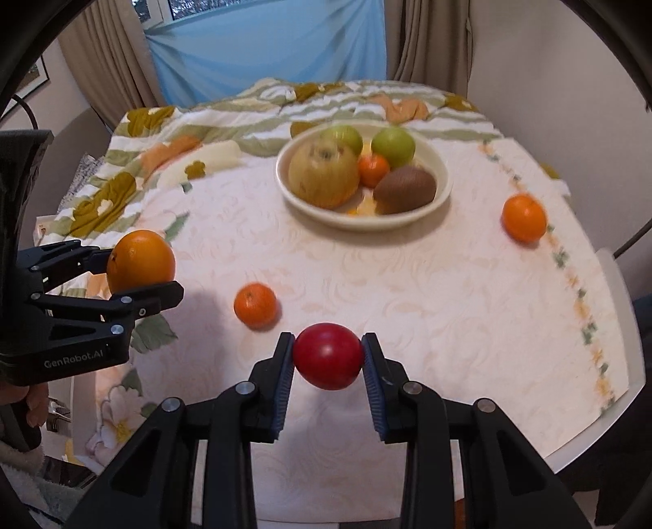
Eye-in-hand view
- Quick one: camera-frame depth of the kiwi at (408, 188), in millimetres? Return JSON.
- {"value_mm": 209}
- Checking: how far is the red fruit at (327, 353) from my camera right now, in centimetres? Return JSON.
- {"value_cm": 10.1}
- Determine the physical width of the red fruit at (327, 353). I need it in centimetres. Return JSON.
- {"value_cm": 3.1}
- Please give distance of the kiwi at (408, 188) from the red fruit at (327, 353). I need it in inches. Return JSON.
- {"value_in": 6.8}
